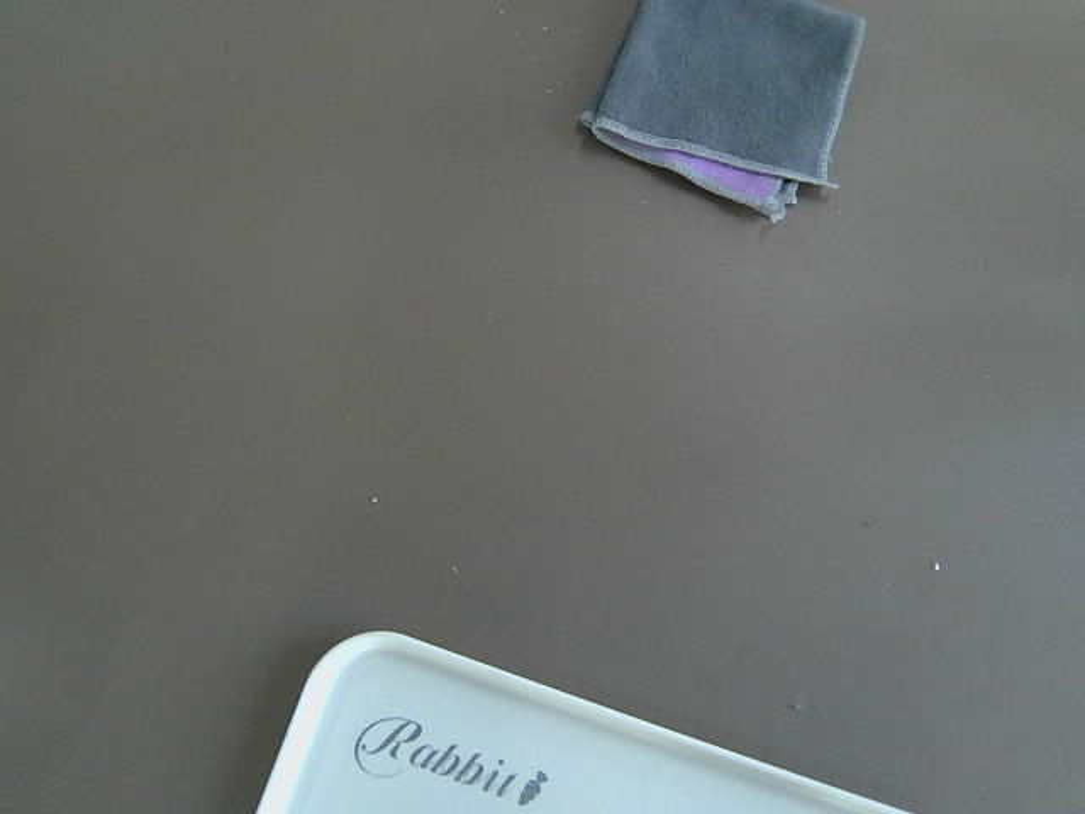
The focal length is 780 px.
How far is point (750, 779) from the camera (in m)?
0.354
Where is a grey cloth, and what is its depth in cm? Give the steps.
Pixel: (736, 83)
Opposite edges: (627, 33), (836, 127)
Size in the image = sqrt((836 - 627)**2 + (127 - 33)**2) = 229 px
Actual size ~ 12.4 cm
Distance from the camera = focal length * actual size / size in the image = 780 * 12.4 / 229 = 42.2 cm
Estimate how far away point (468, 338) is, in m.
0.403
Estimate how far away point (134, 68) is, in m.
0.435
